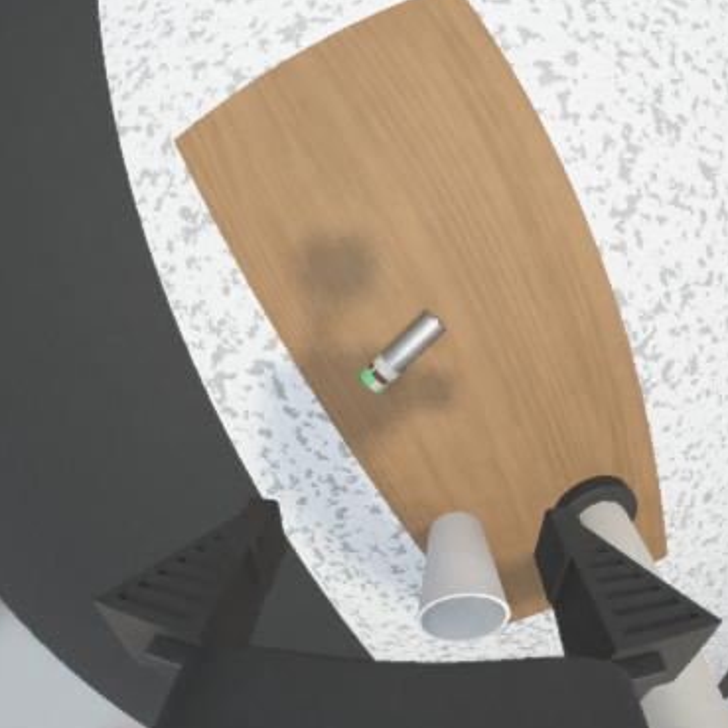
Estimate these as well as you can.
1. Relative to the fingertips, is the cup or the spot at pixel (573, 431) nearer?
the cup
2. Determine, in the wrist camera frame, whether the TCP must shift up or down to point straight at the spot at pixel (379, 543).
down
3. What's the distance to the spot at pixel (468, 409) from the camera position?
~32.4 centimetres
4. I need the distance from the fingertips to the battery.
~19.1 centimetres
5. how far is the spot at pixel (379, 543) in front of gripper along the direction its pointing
~22.2 centimetres
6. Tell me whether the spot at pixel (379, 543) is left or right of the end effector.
left
